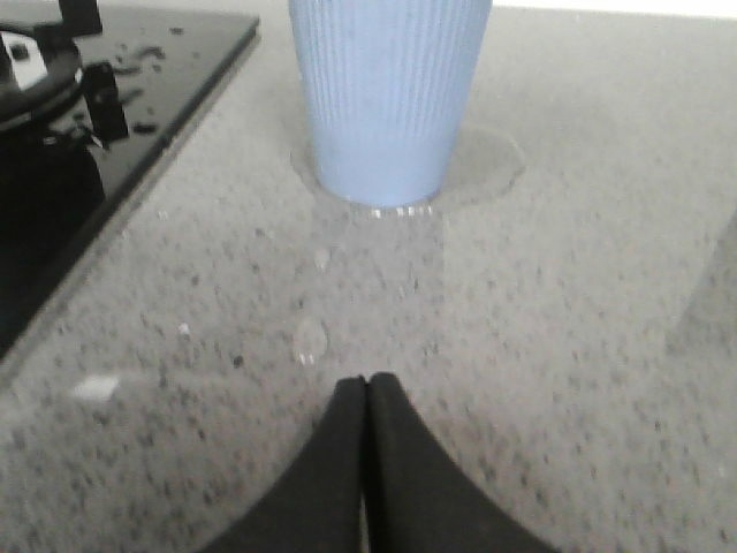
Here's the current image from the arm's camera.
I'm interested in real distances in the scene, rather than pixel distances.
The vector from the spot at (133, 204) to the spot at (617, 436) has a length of 18.7 centimeters.
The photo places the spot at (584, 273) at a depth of 20.3 centimeters.
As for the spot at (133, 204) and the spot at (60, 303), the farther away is the spot at (133, 204).
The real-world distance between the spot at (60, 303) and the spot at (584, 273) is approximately 17.5 centimeters.
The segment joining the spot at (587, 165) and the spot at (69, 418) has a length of 23.4 centimeters.
